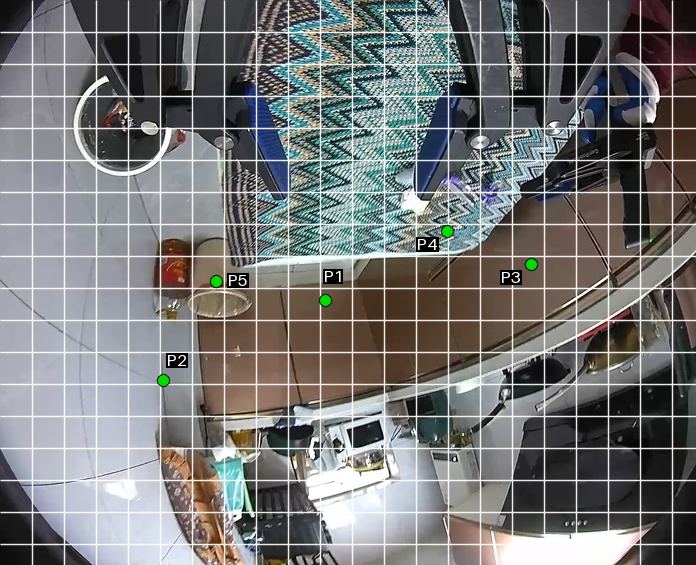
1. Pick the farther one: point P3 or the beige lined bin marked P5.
The farther one is the beige lined bin marked P5.
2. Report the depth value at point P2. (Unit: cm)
81.2 centimetres or so.
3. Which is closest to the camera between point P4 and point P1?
Point P4 is closest.
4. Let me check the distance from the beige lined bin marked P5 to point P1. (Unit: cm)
Around 64.6 centimetres, point to point.
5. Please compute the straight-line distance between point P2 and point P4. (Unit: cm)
approx 115.1 centimetres
